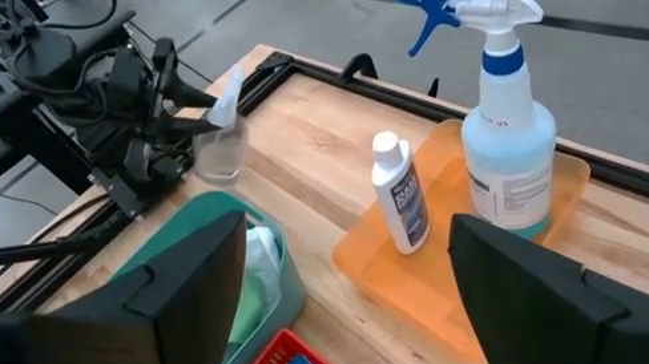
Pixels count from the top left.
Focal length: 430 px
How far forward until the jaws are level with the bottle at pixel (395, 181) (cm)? 31.4
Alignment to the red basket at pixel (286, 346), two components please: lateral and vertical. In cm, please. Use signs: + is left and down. (+3.5, +30.5)
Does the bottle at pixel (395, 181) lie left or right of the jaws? right
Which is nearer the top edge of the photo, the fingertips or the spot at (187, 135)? the spot at (187, 135)
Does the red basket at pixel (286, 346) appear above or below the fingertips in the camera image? below
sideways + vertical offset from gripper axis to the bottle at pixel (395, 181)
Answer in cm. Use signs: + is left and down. (-7.9, +12.6)
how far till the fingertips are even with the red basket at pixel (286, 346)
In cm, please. 27.3
